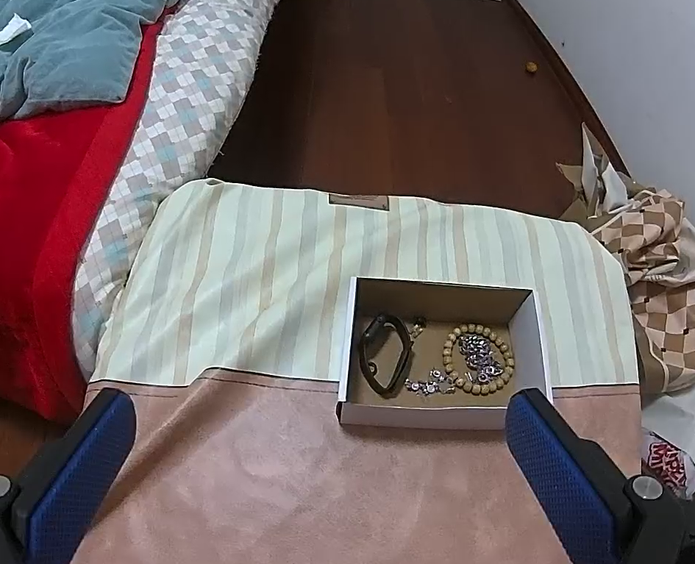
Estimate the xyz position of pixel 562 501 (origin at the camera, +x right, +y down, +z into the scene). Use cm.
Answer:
(4.8, 4.8, 8.3)

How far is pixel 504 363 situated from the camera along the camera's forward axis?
1.433ft

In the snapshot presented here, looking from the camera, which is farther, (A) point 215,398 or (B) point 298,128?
(B) point 298,128

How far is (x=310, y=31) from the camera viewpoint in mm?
1659

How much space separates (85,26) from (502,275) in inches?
29.62

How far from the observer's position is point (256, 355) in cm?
41.6

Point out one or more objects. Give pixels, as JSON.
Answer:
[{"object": "wooden bead bracelet", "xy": [478, 361]}, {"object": "silver chain", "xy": [429, 387]}, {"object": "shallow white cardboard box", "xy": [353, 349]}]

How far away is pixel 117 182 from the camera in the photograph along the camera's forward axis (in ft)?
1.677

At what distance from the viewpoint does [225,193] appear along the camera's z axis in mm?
544

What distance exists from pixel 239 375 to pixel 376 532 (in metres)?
0.190

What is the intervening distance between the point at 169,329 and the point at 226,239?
0.128 m

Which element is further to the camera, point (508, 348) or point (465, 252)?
point (465, 252)

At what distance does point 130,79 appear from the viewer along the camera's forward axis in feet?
1.976

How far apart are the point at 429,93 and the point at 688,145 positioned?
0.873 metres

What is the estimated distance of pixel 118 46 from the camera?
1.947ft

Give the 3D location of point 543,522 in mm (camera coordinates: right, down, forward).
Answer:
(185, 225, 350)

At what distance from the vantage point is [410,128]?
4.348 ft
